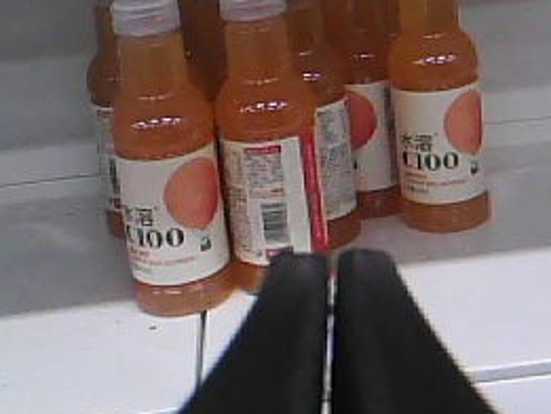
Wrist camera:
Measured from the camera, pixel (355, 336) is 98 mm away.
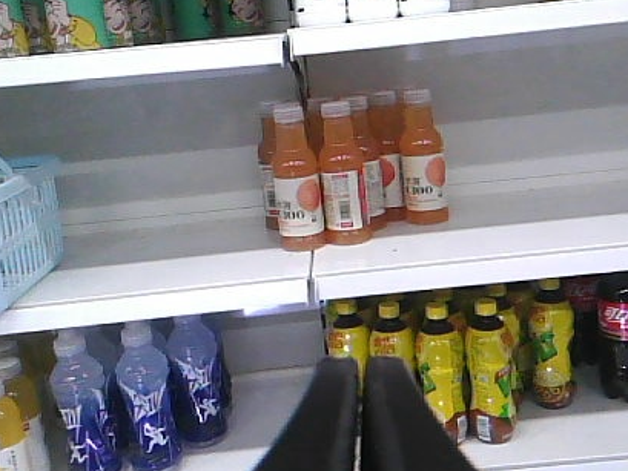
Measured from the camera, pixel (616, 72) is 1200 mm away.
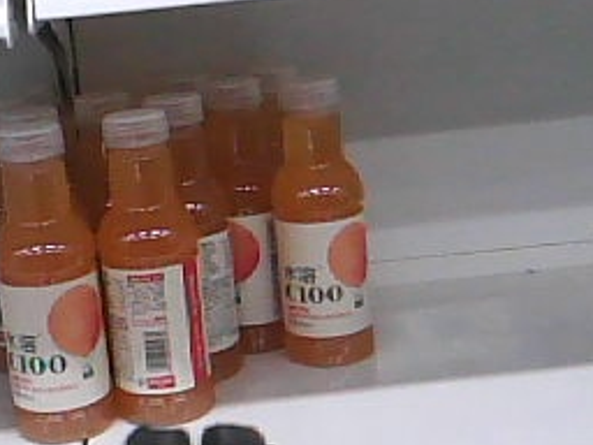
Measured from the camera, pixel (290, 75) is 872 mm away.
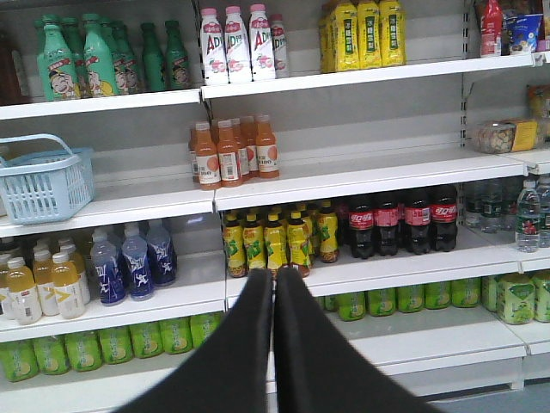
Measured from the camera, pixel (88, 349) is 1156 mm away.
